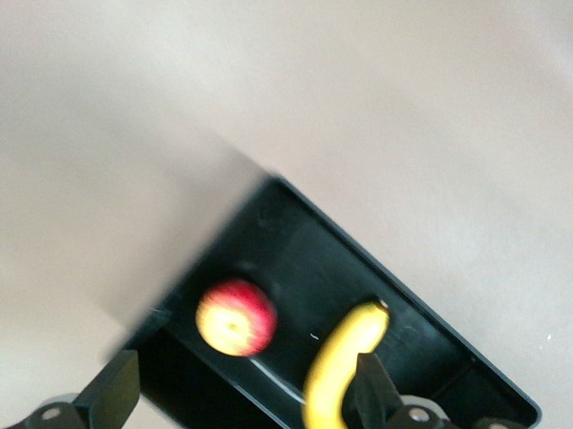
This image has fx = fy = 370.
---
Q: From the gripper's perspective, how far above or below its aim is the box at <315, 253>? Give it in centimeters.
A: Up 1.8 cm
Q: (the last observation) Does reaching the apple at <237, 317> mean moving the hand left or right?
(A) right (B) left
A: (B)
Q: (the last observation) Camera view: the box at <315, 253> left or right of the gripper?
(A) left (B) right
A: (B)
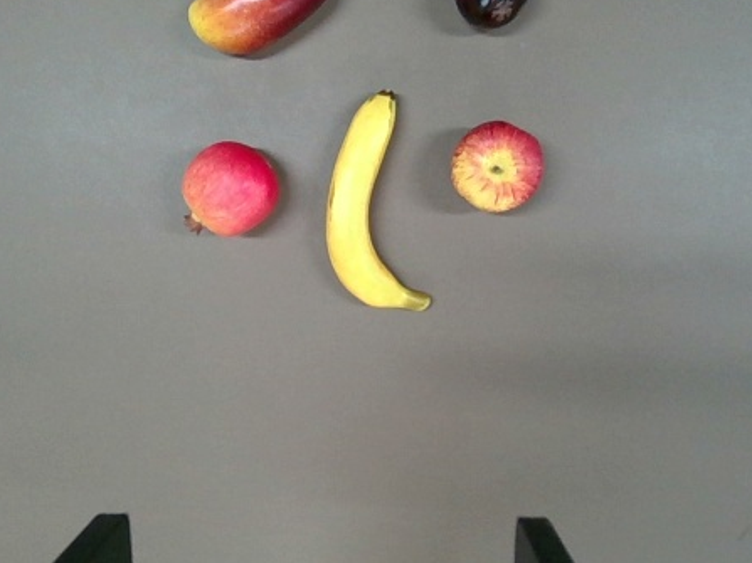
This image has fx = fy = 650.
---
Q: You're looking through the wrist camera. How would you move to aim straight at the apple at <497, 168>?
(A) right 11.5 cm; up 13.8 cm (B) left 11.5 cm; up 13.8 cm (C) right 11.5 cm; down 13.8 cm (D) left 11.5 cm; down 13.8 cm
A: (A)
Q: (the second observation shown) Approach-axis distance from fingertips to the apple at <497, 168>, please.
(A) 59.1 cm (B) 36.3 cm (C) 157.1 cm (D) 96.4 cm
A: (B)
